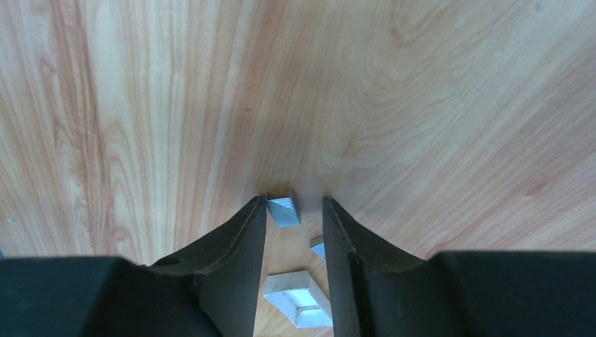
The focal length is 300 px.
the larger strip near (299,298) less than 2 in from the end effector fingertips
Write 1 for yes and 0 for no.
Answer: 0
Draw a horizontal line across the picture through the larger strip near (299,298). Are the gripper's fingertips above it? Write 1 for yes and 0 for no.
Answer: 1
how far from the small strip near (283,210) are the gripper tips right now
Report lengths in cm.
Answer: about 0.4 cm
